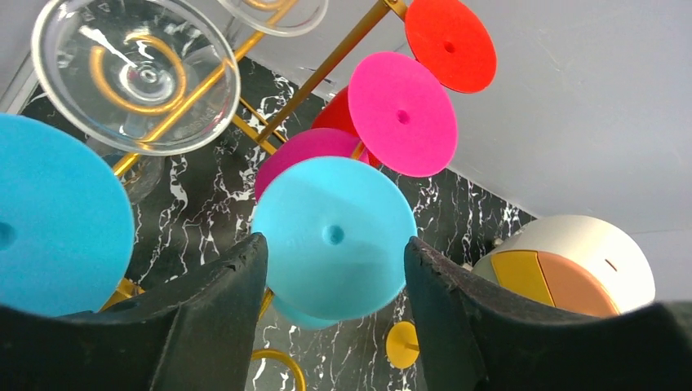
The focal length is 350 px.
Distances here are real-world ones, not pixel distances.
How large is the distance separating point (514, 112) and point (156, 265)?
0.558 meters

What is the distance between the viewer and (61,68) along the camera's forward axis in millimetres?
117

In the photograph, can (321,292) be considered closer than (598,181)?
Yes

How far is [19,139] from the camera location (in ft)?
0.359

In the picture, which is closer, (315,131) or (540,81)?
(315,131)

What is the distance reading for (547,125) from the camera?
0.565m

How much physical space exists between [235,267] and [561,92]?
0.550 metres

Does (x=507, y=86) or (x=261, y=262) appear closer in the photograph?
(x=261, y=262)

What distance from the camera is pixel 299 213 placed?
0.506ft

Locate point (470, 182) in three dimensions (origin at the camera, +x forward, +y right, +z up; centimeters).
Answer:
(76.2, 28.3, 3.5)

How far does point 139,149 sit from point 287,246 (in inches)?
2.64

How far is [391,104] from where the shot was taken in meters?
0.193

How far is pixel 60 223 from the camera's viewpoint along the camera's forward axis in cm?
11.2

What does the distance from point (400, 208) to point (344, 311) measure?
0.174 ft

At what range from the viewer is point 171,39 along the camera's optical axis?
14.2 cm

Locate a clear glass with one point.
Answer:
[135, 73]

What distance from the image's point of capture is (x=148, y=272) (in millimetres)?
415

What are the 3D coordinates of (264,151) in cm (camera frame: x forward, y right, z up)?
(52.1, -11.0, 7.1)

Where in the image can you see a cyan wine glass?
(333,236)
